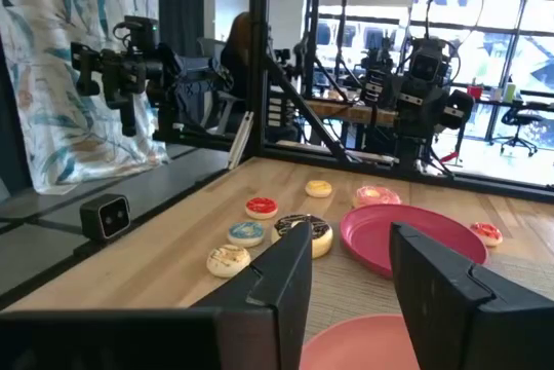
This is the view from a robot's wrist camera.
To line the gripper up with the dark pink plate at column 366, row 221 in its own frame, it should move 5.0 centimetres to the right and 17.4 centimetres down.
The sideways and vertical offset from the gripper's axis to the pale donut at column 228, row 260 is 12.0 centimetres to the left and 15.3 centimetres down.
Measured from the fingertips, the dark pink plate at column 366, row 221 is 40.3 centimetres away.
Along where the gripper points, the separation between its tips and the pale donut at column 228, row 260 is 22.1 centimetres.
